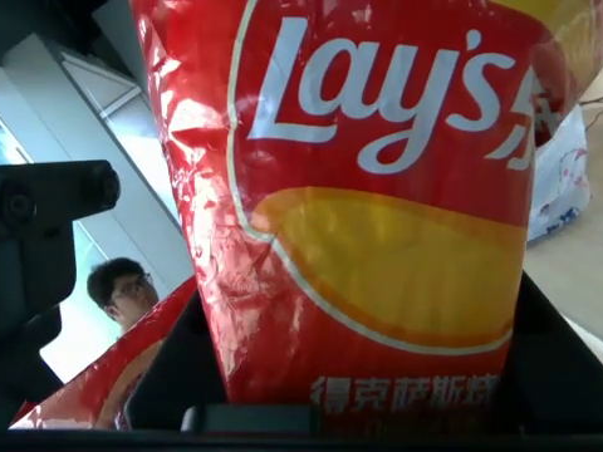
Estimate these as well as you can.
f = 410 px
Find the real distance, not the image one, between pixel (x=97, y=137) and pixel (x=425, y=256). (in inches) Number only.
130.2

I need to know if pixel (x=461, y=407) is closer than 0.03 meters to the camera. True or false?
False.

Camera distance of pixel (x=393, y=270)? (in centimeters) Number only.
6.5

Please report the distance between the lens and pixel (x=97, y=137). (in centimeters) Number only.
296.8

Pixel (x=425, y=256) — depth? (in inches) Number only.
2.6

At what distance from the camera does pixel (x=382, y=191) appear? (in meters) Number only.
0.063

